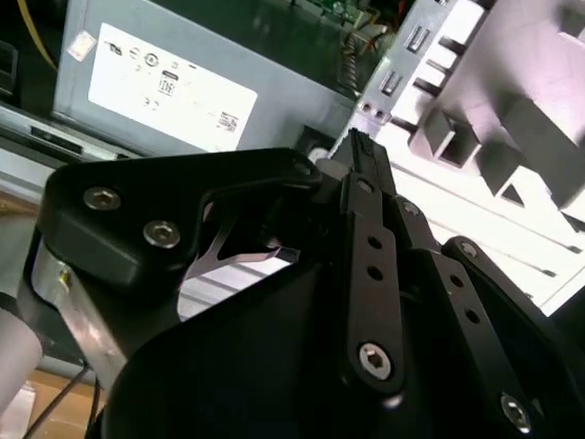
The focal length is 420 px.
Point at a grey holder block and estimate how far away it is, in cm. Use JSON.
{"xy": [582, 191], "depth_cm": 24.2}
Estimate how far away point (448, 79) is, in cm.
35.2
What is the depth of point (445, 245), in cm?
12.3
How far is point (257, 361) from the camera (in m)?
0.065
